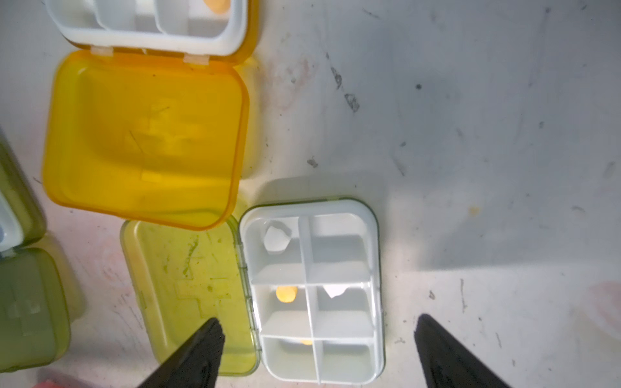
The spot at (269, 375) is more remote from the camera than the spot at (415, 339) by 5.0 cm.
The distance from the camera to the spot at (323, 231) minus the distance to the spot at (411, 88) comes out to 2.0 cm.
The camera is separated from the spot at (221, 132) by 10.6 cm.
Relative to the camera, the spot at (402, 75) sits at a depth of 9.9 cm.
